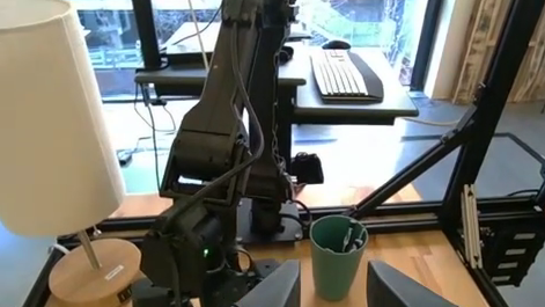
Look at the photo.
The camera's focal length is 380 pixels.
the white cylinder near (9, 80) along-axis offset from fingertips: 27 centimetres
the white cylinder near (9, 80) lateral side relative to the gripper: Left
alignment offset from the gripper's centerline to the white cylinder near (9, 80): 28 centimetres to the left, then 5 centimetres up
